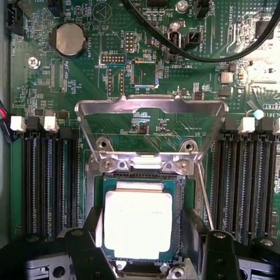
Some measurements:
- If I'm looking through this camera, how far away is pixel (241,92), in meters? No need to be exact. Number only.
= 0.16
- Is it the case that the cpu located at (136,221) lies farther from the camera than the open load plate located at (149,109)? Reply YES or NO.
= NO
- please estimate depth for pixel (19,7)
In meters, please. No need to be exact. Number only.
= 0.15
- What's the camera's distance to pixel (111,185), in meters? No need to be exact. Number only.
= 0.15
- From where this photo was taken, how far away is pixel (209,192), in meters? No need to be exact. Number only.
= 0.16
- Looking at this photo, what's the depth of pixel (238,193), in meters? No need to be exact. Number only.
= 0.16
